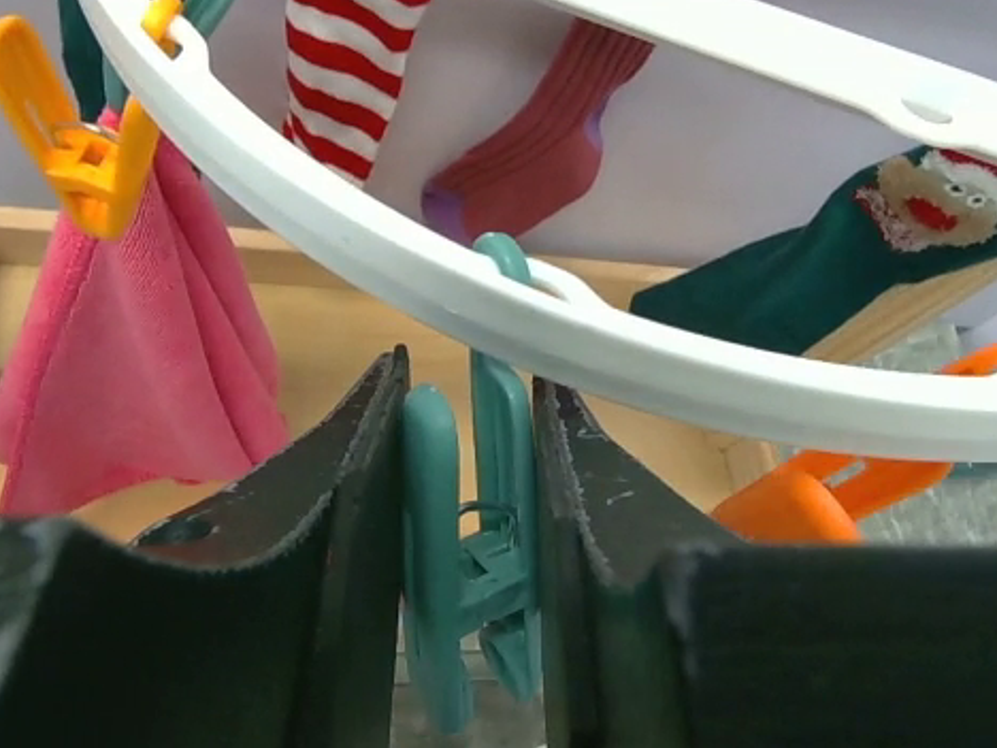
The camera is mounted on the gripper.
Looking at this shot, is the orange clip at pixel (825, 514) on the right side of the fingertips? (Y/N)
Y
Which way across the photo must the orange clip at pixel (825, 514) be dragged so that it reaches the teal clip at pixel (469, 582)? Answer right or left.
left
